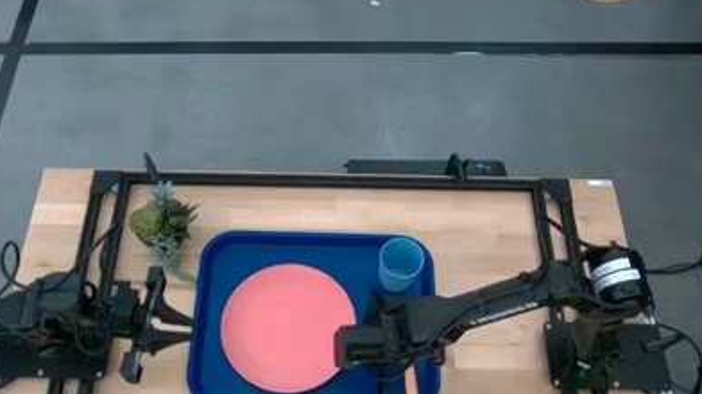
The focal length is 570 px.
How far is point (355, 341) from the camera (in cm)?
80.4
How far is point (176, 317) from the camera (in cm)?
88.6
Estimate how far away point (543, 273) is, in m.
0.691
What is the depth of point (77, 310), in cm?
81.7
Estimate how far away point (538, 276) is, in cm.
69.5
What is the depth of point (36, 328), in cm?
84.1
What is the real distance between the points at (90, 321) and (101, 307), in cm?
2.6
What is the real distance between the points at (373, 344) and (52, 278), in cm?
46.4
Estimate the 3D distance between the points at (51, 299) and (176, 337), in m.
0.184
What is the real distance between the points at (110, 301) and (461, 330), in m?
0.521
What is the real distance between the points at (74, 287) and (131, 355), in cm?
12.6
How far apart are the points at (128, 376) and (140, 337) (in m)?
0.062
